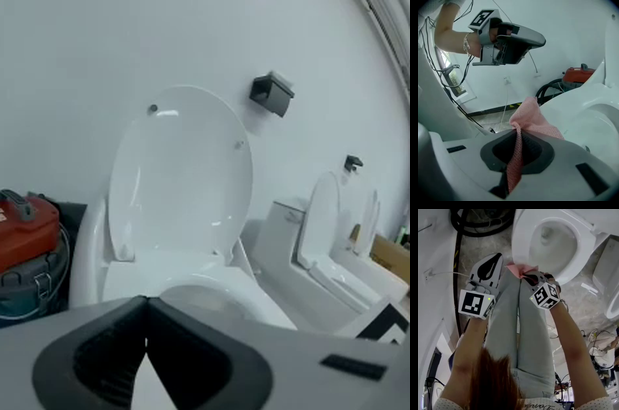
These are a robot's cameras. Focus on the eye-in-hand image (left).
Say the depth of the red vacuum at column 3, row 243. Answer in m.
approx. 0.257 m
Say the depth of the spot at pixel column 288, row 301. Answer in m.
approx. 0.870 m
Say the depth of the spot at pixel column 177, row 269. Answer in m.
approx. 0.405 m
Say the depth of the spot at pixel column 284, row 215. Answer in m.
approx. 0.917 m
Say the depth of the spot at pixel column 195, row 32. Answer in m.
approx. 0.649 m
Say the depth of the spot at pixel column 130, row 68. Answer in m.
approx. 0.583 m
